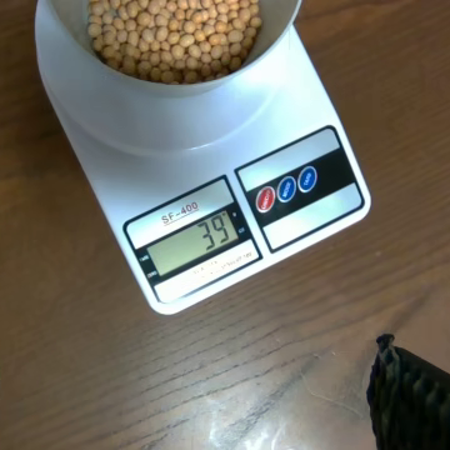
sideways move to the red round button (centimetres; positive means left)	-4.9
the display lateral side relative to the gripper	right
distance camera to the scale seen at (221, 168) (centimetres)	23.9
